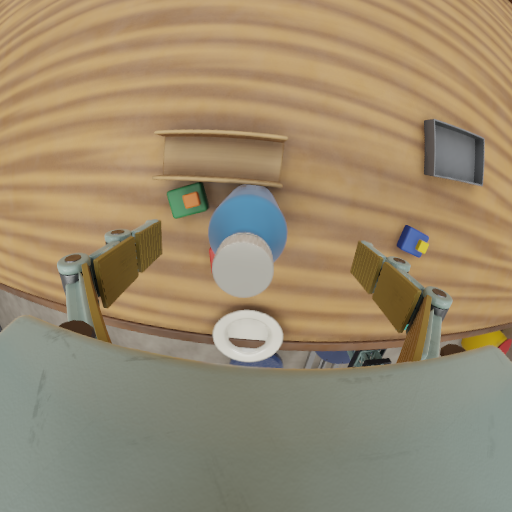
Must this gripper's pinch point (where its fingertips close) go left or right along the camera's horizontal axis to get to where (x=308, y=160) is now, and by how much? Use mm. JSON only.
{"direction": "right", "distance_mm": 67}

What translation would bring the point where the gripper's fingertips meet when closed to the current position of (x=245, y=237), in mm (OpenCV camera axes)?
(-9, -1, -75)

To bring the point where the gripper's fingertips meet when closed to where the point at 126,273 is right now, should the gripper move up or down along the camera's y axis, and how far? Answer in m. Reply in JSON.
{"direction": "down", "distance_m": 0.020}

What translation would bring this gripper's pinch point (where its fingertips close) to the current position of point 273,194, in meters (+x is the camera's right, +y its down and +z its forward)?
(0.020, -0.074, 0.103)

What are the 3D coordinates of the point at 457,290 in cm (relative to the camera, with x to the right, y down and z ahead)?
(43.9, 7.5, 36.5)

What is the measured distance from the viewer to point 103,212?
309mm

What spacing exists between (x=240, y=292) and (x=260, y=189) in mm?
137

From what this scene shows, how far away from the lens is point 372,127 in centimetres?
26.2

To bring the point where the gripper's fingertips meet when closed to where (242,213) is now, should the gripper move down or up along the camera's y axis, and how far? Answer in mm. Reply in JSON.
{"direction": "up", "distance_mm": 21}

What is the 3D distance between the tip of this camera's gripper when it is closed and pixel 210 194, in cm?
14.3

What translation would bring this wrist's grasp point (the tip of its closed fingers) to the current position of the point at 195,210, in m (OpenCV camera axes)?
(-0.082, -0.051, 0.091)

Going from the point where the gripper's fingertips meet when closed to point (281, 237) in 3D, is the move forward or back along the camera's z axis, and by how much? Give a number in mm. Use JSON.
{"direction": "back", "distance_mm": 26}

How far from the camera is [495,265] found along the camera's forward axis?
343 millimetres

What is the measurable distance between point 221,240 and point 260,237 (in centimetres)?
2.8

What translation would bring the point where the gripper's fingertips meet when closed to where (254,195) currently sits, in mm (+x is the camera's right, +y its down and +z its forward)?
(-4, -39, -24)

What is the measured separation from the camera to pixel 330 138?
0.272 m

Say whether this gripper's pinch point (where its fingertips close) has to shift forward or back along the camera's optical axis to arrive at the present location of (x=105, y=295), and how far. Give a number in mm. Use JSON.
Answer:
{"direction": "back", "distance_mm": 86}

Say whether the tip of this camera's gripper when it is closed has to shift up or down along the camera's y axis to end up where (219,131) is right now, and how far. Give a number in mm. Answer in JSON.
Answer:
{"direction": "up", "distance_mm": 132}

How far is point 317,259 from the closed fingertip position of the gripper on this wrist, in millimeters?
165

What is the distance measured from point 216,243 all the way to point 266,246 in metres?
0.050
